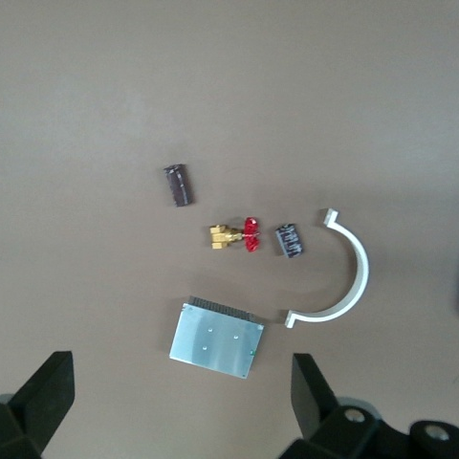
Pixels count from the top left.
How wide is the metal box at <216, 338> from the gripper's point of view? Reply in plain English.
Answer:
The breadth of the metal box at <216, 338> is about 13.0 cm.
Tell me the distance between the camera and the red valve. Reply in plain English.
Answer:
The photo places the red valve at a depth of 54.8 cm.
